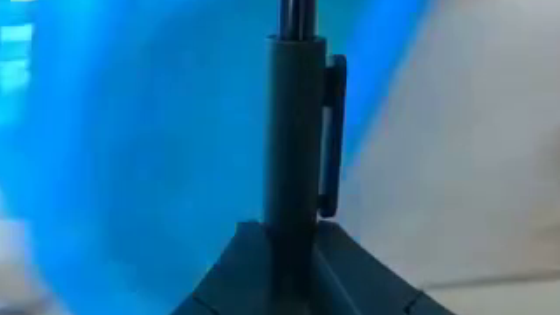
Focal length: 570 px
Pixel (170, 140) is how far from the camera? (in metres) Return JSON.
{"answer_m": 0.275}
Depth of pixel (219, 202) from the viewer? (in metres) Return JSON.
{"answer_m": 0.257}
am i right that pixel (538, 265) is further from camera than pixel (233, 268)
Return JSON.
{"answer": true}
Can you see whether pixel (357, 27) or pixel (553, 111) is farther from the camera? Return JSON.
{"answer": "pixel (357, 27)"}
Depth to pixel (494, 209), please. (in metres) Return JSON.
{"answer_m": 0.184}
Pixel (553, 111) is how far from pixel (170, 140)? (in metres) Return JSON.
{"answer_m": 0.169}
